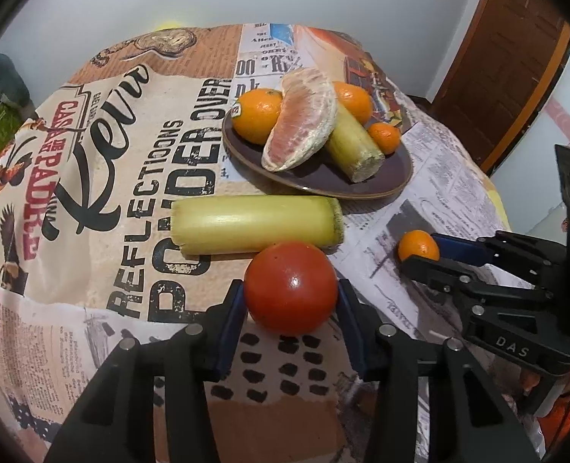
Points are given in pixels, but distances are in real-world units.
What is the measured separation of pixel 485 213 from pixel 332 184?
0.223 metres

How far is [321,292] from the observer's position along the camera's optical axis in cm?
10.0

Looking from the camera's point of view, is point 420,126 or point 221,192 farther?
point 420,126

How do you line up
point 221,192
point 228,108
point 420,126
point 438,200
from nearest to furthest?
point 221,192 → point 438,200 → point 228,108 → point 420,126

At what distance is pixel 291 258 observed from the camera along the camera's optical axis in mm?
105

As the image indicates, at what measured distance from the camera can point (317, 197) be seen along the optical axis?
15.1cm

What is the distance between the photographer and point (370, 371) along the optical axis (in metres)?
0.061

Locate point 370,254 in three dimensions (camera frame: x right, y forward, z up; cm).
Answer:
(6.3, 16.4, -1.7)

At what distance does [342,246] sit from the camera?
0.542ft

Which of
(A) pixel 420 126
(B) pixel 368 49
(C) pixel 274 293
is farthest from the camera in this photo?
(B) pixel 368 49

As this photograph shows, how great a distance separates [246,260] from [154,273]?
0.063 metres

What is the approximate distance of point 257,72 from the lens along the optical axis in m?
0.304

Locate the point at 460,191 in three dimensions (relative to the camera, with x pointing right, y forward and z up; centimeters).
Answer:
(22.0, 22.9, 4.9)

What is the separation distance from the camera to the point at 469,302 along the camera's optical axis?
0.301ft

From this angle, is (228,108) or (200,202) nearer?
(200,202)

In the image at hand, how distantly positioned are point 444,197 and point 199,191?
0.251 m

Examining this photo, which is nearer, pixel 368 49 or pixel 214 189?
pixel 214 189

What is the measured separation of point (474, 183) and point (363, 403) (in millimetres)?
316

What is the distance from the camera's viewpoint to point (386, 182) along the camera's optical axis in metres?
0.188

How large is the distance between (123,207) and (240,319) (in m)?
0.134

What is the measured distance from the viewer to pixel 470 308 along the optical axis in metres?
0.086

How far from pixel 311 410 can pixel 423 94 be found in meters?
2.434

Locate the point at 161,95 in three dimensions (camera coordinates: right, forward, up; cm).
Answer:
(-16.7, 24.0, 17.9)
